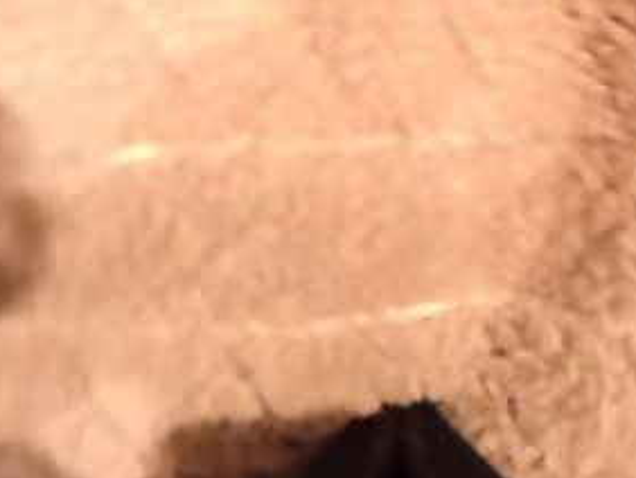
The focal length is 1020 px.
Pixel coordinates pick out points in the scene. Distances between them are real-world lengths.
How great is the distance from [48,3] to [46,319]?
0.112 feet

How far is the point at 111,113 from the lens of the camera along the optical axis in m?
0.111

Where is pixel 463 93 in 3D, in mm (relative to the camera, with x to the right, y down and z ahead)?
(17, -17, 118)

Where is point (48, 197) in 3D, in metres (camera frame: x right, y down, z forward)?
(-0.029, -0.005, 0.112)

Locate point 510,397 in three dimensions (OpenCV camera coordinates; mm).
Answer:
(24, 20, 124)

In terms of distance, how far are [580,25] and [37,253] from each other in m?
0.067

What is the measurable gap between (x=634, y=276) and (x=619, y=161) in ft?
0.048

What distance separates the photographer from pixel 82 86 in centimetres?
11.0

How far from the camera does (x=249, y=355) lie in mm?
118

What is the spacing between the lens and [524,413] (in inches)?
4.91

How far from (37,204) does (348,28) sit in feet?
0.129

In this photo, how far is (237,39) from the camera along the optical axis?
0.112 meters

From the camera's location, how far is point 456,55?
11.7 cm

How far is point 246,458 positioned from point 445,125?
0.148ft

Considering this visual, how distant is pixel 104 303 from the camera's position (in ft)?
0.377

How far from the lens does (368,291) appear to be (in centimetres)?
12.0

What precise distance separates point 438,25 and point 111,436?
59mm

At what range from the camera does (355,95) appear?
0.380ft
